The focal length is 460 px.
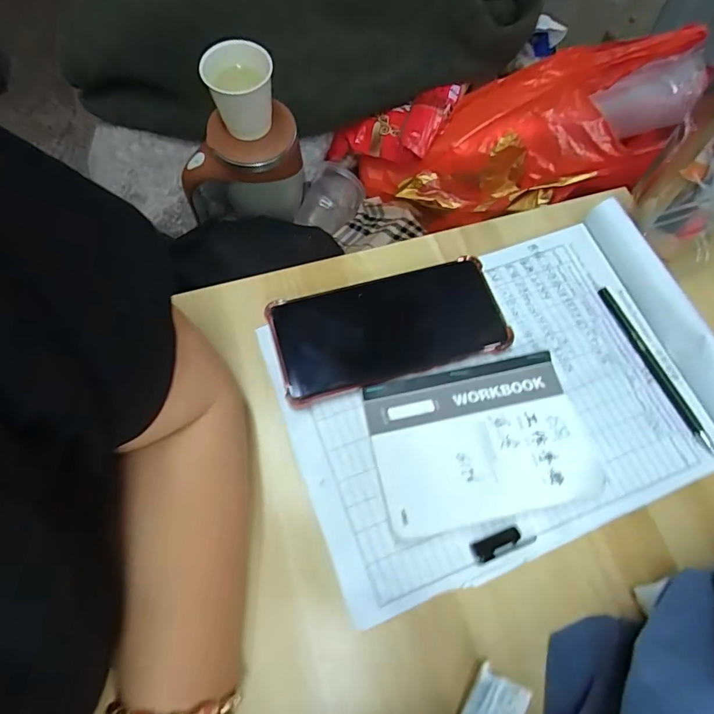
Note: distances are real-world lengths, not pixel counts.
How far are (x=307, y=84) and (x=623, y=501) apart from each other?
0.52 metres

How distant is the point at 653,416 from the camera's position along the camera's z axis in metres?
0.33

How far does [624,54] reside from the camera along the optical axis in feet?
1.49

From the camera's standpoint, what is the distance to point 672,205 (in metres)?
0.35

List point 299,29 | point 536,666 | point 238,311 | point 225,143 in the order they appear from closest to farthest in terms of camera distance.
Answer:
point 536,666 < point 238,311 < point 225,143 < point 299,29

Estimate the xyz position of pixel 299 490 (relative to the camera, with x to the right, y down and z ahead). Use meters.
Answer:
(-0.039, 0.090, 0.310)

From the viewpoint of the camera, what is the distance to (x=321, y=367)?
31.2cm

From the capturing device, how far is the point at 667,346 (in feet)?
1.10

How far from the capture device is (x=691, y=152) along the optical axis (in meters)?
0.31

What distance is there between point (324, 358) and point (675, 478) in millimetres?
250

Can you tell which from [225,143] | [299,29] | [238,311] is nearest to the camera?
[238,311]

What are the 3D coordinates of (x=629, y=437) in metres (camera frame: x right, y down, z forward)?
(0.190, 0.056, 0.319)

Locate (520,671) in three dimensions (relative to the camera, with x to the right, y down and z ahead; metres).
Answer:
(0.095, 0.182, 0.264)

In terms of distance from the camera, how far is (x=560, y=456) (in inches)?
11.67

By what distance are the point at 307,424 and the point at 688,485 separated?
262mm

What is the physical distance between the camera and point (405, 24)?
0.50m

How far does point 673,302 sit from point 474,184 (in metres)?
0.23

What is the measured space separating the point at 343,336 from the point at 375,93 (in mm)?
339

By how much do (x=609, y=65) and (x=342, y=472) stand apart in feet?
1.56

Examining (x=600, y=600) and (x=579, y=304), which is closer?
(x=600, y=600)

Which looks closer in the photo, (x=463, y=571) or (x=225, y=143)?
(x=463, y=571)

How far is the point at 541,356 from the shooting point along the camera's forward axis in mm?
326

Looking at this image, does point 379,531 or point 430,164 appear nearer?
point 379,531
